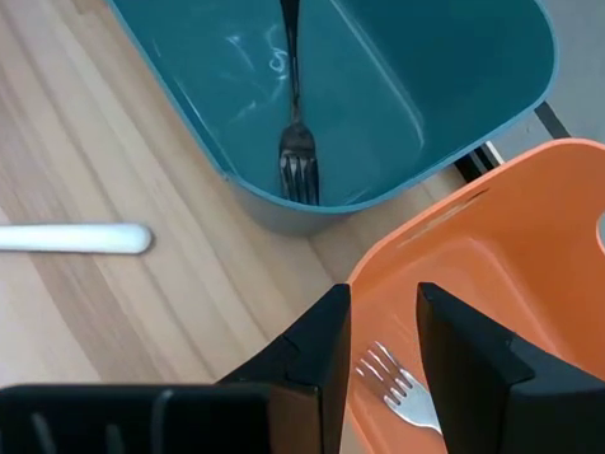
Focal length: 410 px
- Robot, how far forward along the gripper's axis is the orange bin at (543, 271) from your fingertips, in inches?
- 6.0 inches
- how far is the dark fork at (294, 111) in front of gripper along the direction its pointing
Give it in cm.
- 20.6 centimetres
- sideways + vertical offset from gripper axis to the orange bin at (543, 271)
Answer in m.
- right by 0.121 metres / down by 0.070 metres
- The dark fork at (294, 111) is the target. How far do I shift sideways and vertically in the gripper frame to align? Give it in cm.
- left by 5.0 centimetres / up by 3.0 centimetres
